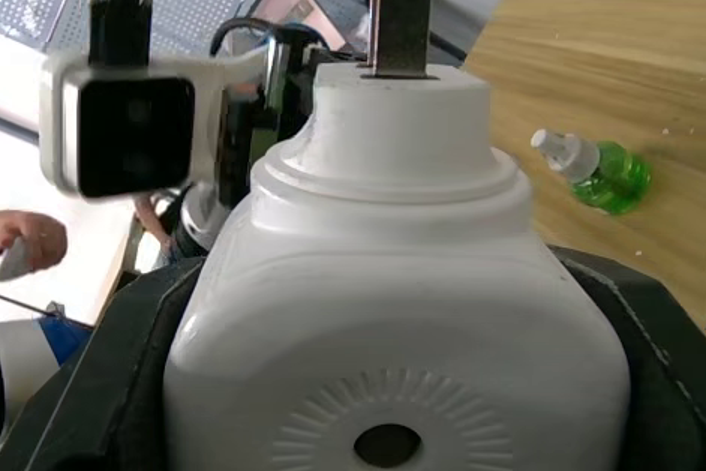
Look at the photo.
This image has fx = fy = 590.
Q1. Please check if the white cap at pixel x=571, y=156's width goes beyond 2 inches.
A1. no

Q2. the green bottle, width
Use inches.
A2. 1.5 inches

Q3. What does the white cap at pixel x=571, y=156 measure lengthwise? Use inches.
A3. 1.7 inches

Q4. Report the longest visible dimension of the green bottle. Use inches.
A4. 3.2 inches

